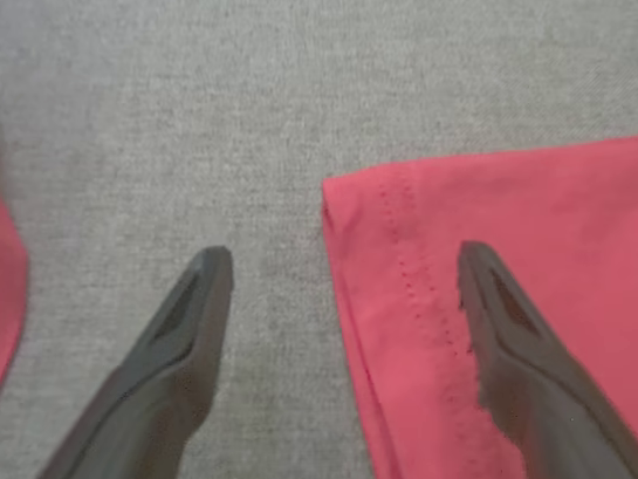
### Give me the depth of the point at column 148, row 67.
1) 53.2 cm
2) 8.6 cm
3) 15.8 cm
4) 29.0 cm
3

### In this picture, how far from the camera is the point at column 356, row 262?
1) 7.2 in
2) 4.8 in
2

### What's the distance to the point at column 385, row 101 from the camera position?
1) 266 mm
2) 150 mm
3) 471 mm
2

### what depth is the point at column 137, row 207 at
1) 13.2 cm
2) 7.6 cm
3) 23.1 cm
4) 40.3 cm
1

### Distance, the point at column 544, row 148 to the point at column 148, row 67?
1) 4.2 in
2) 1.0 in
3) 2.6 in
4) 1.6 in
1

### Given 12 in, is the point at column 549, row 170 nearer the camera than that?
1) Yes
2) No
1

